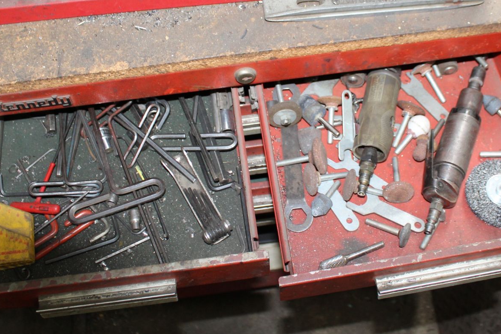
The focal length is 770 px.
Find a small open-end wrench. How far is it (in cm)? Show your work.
Location: (294, 182)
Endpoints: (288, 127), (299, 231)
Apparent span = sqrt((299 - 288)^2 + (231 - 127)^2) = 105 px
Physical span: about 10.6 cm
Depth = focal length * physical span / apparent span = 770 * 10.6 / 105 = 77.7 cm
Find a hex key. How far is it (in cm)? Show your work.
Location: (110, 179)
Endpoints: (92, 109), (118, 212)
Apparent span = sqrt((118 - 92)^2 + (212 - 109)^2) = 106 px
Physical span: about 10.6 cm
Depth = focal length * physical span / apparent span = 770 * 10.6 / 106 = 77.0 cm
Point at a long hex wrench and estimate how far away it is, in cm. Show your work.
Location: (140, 206)
Endpoints: (107, 120), (163, 261)
Apparent span = sqrt((163 - 107)^2 + (261 - 120)^2) = 152 px
Physical span: about 14.8 cm
Depth = focal length * physical span / apparent span = 770 * 14.8 / 152 = 75.0 cm
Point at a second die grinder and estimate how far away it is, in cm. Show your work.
Location: (452, 152)
Endpoints: (422, 247), (479, 64)
Apparent span = sqrt((479 - 422)^2 + (247 - 64)^2) = 192 px
Physical span: about 18.9 cm
Depth = focal length * physical span / apparent span = 770 * 18.9 / 192 = 75.8 cm
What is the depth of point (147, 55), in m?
0.735
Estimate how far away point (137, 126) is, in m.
0.815
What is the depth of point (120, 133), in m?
0.822
